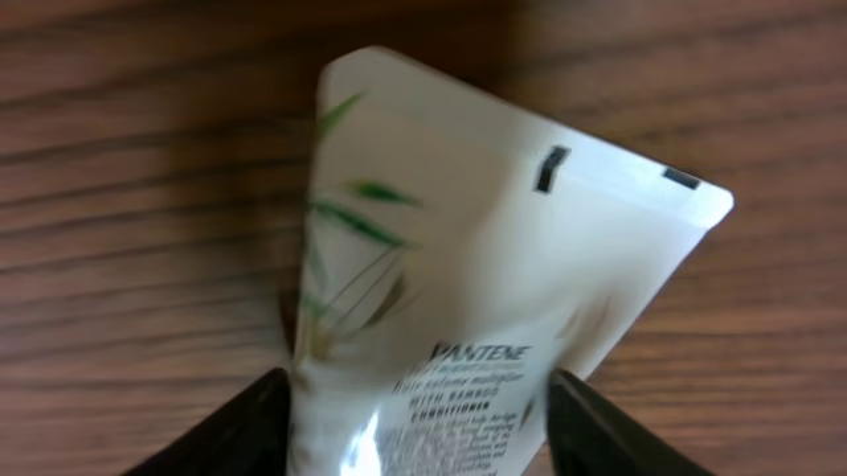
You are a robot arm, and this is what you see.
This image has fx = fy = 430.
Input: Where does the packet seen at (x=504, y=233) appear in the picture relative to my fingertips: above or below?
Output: Above
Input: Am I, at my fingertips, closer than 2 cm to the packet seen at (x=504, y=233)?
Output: No
